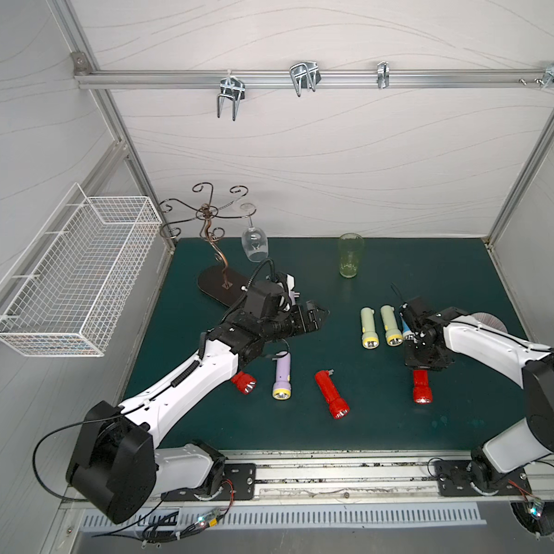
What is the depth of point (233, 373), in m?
0.568
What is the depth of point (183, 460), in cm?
56.1
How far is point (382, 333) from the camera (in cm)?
99.3
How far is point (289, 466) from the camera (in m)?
0.783
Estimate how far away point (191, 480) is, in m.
0.604
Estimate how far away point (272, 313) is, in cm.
63.0
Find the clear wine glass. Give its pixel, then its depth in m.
(255, 240), 0.915 m
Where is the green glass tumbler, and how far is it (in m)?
(351, 245), 1.070 m
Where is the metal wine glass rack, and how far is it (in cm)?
(206, 213), 85.9 cm
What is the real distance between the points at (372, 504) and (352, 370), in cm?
29.9
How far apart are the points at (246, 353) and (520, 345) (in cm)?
44.7
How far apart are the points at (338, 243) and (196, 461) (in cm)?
67.6
